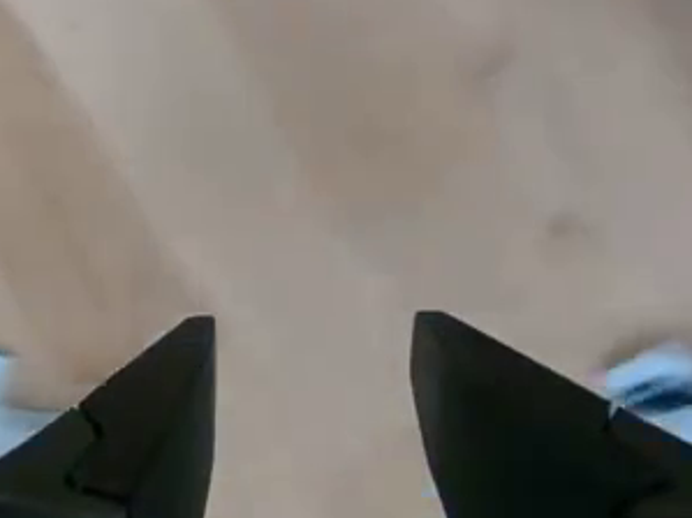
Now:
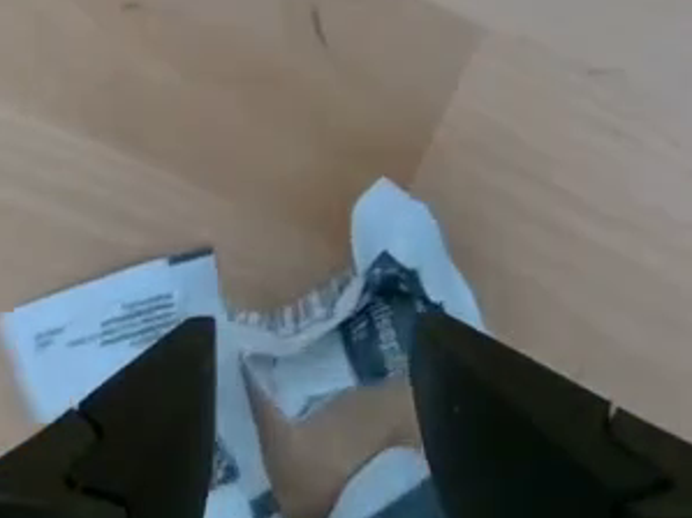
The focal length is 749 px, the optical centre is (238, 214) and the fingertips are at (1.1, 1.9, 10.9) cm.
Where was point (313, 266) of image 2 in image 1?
[61, 394]
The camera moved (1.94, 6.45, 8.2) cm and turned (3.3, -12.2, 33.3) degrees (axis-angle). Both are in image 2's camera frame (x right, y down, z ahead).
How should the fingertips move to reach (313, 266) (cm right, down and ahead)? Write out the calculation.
Match in image 1: (61, 394)
Lens distortion: small
With the camera's turn undone = (61, 394) rotated by (-3.3, 12.2, -33.3) degrees = (353, 459)
Shift in y = 459 − 266 = 193 px
Pixels from centre = 459 − 214 = 245 px
Depth = (focal length × move down − pixels from centre × move ahead) ÷ shift = (749 × 6.45 − 245 × 8.2) ÷ 193 = (4831.05 − 2009) ÷ 193 = 2822.05 ÷ 193 = 14.6 cm
Right of the camera = (x − centre x) × depth ÷ focal length = (313 − 238) × 14.6 ÷ 749 = 1.5 cm
Down from the camera = (y − centre y) × depth ÷ focal length = (266 − 214) × 14.6 ÷ 749 = 1.0 cm
From the fingertips = (right, down, depth) − fingertips = (1.5, 1.0, 14.6) − (1.1, 1.9, 10.9) = (0.4, -0.9, 3.7) cm
Would the fingertips close on that exact spot? no
